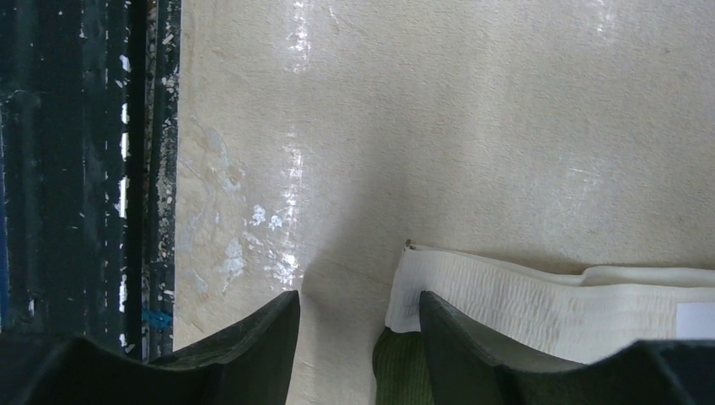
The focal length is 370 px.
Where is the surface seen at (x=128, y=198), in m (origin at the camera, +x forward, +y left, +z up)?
(0.163, 0.106, 0.004)

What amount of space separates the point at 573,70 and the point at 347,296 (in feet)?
0.411

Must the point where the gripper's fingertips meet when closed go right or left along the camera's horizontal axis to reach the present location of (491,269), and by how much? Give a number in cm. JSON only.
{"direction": "right", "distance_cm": 5.3}

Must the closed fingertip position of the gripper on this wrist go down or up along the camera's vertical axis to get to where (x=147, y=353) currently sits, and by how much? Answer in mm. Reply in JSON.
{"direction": "down", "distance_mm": 37}

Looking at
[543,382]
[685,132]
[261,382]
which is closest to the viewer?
[543,382]

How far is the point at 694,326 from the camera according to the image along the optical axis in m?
0.141

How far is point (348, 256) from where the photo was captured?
156 mm

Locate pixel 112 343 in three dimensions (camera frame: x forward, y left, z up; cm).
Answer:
(17.4, 12.1, -6.6)

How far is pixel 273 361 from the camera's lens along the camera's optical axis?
10.3 centimetres

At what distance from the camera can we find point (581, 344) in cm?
14.4

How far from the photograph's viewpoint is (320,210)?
0.154m

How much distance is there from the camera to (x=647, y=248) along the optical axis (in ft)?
0.459

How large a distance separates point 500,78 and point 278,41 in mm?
88

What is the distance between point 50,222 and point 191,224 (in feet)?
0.223

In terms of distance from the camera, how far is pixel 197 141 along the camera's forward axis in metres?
0.156

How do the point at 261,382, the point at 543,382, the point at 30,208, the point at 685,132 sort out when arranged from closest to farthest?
1. the point at 543,382
2. the point at 261,382
3. the point at 685,132
4. the point at 30,208

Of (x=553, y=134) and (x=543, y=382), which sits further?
(x=553, y=134)

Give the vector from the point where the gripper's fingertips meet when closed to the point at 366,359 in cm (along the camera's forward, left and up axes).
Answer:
(1.6, -0.3, -3.2)

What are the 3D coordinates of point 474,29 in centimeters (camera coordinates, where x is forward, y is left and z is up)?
(13.6, -4.1, 6.6)

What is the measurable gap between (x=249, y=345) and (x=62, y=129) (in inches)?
5.74

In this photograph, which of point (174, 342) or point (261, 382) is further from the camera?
point (174, 342)

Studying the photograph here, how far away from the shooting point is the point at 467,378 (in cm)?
8.3

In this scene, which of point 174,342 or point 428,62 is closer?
point 428,62

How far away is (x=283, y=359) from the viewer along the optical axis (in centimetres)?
11.7

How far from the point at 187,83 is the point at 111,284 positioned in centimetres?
10.0

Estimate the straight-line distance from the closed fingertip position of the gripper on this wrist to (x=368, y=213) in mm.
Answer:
34

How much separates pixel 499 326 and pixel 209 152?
141mm
